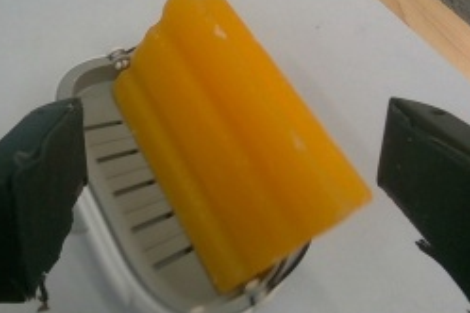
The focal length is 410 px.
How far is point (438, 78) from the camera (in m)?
0.256
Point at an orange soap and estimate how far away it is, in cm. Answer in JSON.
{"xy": [261, 181], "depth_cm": 14.7}
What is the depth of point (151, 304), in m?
0.149
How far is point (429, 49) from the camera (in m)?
0.266
